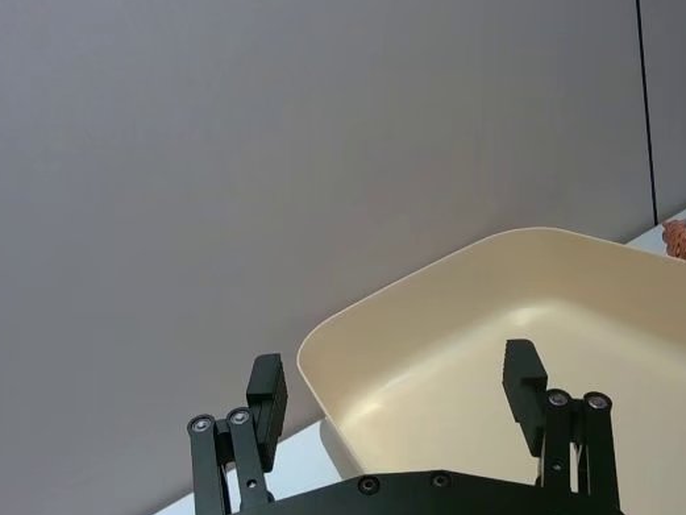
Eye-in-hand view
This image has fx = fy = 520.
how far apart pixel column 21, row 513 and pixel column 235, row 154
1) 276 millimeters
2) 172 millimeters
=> 1
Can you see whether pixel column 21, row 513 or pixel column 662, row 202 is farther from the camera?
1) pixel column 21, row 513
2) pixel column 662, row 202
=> 2
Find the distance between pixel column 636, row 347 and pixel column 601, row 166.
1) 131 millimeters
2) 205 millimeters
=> 2
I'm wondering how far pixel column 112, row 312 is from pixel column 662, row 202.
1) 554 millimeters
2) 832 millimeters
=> 1
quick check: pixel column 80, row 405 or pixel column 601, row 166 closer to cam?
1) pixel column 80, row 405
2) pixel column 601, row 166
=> 1
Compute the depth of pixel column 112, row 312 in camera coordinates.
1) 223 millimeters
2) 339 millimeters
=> 2
